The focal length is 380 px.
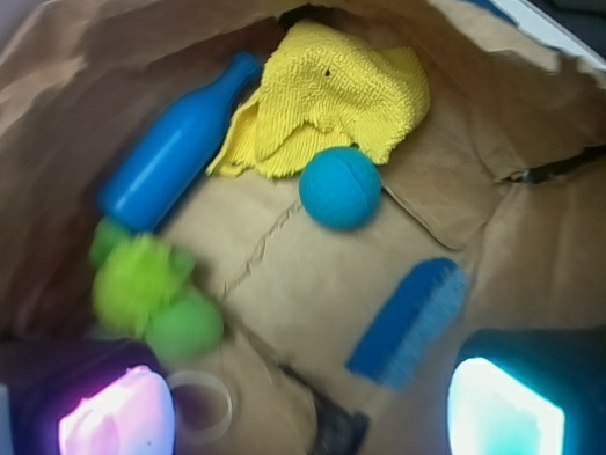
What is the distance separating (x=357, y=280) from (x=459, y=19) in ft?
0.435

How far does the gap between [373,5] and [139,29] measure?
109 millimetres

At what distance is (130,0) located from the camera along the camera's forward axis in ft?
0.477

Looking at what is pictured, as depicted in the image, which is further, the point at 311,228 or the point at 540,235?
the point at 311,228

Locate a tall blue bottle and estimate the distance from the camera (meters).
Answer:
[176, 146], 0.192 meters

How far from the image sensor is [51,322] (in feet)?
0.641

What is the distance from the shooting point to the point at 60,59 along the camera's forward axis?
5.55 inches

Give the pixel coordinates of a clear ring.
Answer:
(201, 406)

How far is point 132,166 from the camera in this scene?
0.619 ft

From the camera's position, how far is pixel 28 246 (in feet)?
0.574

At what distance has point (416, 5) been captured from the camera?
132 mm

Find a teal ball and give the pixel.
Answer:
(340, 188)

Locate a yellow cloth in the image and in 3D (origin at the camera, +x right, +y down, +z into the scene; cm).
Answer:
(334, 93), at (1.6, -6.8, 19.2)

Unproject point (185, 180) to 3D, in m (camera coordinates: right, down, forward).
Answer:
(-0.061, -0.025, 0.199)

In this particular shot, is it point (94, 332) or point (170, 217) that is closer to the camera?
point (94, 332)

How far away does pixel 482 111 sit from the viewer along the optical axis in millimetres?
201

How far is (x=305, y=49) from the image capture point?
17.5 centimetres

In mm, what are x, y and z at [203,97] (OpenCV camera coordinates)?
(-52, -68, 197)

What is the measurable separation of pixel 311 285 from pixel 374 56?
12.2 cm

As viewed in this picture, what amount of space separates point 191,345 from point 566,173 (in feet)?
0.598

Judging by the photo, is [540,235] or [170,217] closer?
[540,235]

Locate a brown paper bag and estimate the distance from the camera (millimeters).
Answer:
(37, 97), 133 millimeters

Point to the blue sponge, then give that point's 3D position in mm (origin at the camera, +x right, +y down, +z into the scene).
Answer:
(408, 322), at (50, 45, 182)
